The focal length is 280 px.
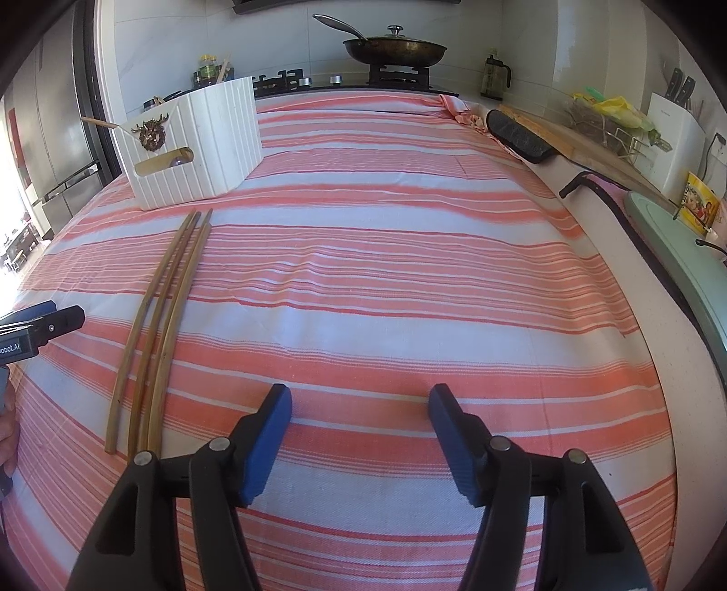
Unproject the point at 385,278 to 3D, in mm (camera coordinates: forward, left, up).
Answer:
(168, -17, 22)

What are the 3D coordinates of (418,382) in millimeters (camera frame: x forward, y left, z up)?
(126, -28, -32)

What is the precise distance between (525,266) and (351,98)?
21.77 inches

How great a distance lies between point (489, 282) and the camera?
0.539 feet

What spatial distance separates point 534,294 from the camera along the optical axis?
15.8 cm

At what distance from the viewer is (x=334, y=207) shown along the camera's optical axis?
22.1 cm

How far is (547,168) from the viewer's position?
244mm

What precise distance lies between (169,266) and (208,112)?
6.07 inches

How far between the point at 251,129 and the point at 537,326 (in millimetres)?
352

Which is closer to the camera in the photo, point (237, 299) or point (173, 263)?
point (237, 299)

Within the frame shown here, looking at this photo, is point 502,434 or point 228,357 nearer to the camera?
point 502,434

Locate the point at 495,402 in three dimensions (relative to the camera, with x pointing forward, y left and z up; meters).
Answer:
(0.116, -0.064, -0.041)

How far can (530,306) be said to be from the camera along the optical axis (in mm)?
151

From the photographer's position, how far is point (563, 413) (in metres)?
0.11

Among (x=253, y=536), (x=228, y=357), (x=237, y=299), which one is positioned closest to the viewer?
(x=253, y=536)

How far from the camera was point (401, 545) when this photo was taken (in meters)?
0.08

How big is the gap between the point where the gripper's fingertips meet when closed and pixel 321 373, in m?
0.02

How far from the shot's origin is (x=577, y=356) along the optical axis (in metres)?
0.13

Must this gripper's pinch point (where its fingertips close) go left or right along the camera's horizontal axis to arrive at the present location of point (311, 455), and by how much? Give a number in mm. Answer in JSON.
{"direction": "left", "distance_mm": 21}

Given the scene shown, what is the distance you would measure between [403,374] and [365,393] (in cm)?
2.0

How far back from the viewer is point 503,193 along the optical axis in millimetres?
232

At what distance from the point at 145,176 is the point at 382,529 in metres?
0.38

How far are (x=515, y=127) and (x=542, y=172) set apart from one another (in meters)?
0.12

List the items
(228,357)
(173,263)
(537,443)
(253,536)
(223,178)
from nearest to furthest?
(253,536) < (537,443) < (228,357) < (173,263) < (223,178)

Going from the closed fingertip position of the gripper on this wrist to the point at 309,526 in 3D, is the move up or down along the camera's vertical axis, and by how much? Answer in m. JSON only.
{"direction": "down", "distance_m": 0.046}

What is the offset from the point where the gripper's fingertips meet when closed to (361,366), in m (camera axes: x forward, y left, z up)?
(0.002, 0.000, 0.012)

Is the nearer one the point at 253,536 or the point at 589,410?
the point at 253,536
